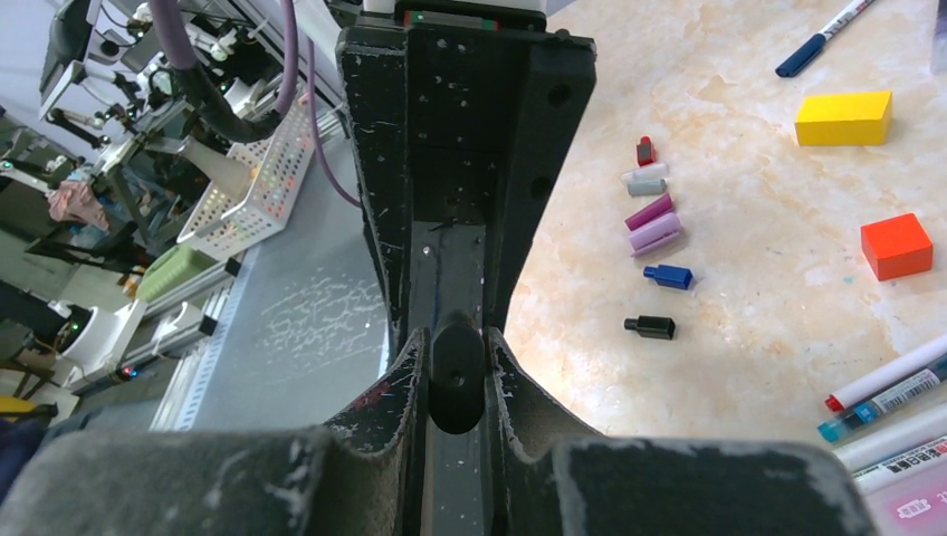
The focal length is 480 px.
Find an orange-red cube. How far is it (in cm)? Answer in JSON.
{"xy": [896, 246], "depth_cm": 26.7}
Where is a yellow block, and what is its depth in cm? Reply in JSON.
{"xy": [843, 117], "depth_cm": 32.7}
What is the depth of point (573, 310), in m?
0.401
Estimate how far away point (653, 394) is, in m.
0.326
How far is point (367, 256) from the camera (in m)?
0.620
